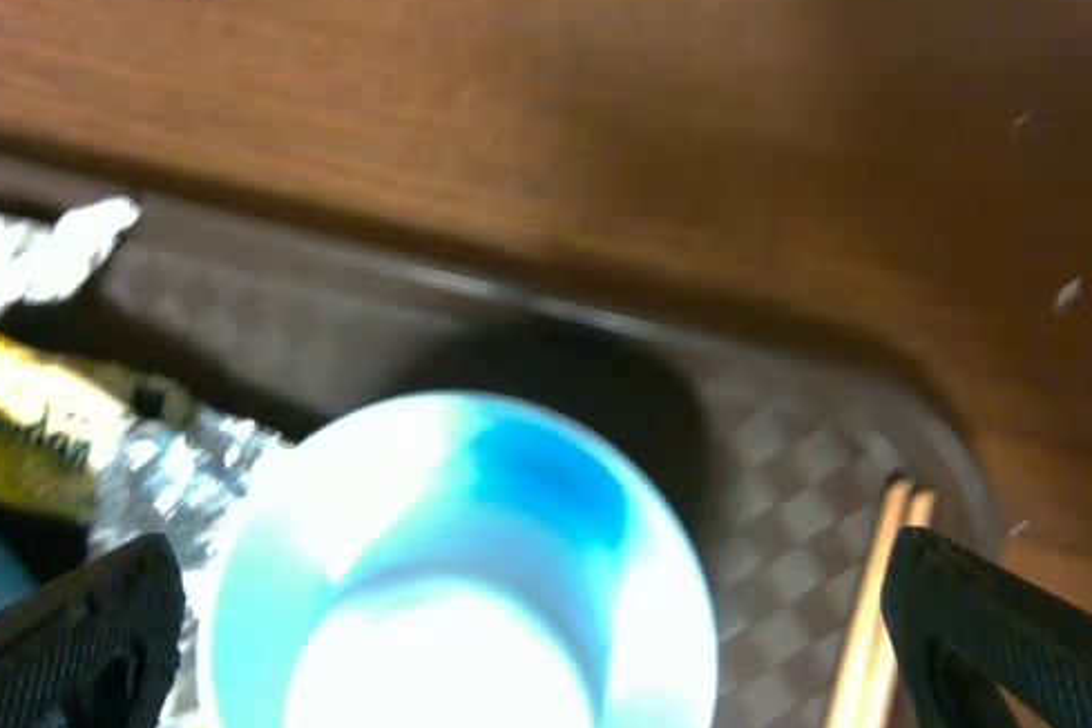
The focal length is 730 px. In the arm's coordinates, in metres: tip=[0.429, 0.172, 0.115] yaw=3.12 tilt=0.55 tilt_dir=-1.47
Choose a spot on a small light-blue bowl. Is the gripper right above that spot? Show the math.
Small light-blue bowl: at (461, 588)
Going straight down, the gripper lands at: (535, 534)
Offset right in the image ≈ -0.013 m
Offset up in the image ≈ -0.007 m
Image right, in the arm's axes = (cos(yaw), sin(yaw)) = (cos(3.12), sin(3.12)) = (-1.000, 0.022)
Image up, in the arm's axes = (-sin(yaw), cos(yaw)) = (-0.022, -1.000)
Move = offset right × image right + offset up × image up = -0.013 × (-1.000, 0.022) + (-0.007) × (-0.022, -1.000) = (0.013, 0.007) m
Target = tip + move = (0.429, 0.172) + (0.013, 0.007) = (0.442, 0.179) m
Length of the move = √(0.013² + 0.007²) = 0.015 m
Lined up (within 0.02 m)? 0.015 < 0.02, so yes
